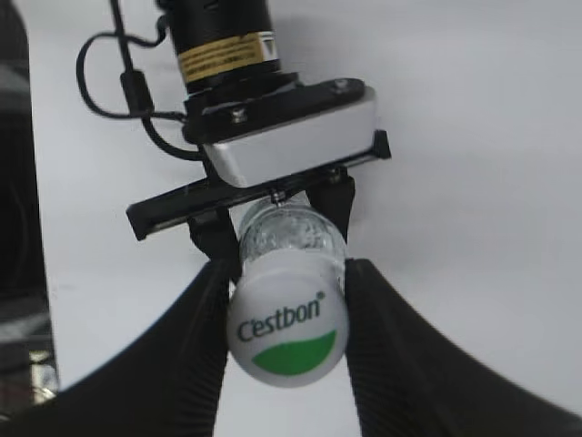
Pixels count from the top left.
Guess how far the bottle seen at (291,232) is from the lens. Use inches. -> The photo places the bottle seen at (291,232) at a depth of 9 in.
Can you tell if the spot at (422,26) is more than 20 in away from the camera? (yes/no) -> no
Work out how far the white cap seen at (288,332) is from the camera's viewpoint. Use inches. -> In this image, the depth of the white cap seen at (288,332) is roughly 4 in.
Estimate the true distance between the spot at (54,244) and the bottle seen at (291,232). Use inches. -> The distance separating the spot at (54,244) and the bottle seen at (291,232) is roughly 8 in.
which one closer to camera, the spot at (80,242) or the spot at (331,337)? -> Comparing how far the spot at (80,242) and the spot at (331,337) are from the camera, the nearer is the spot at (331,337).
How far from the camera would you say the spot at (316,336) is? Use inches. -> As far as I can tell, the spot at (316,336) is 4 in from the camera.
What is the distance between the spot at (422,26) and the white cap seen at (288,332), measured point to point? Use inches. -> The distance separating the spot at (422,26) and the white cap seen at (288,332) is roughly 12 in.
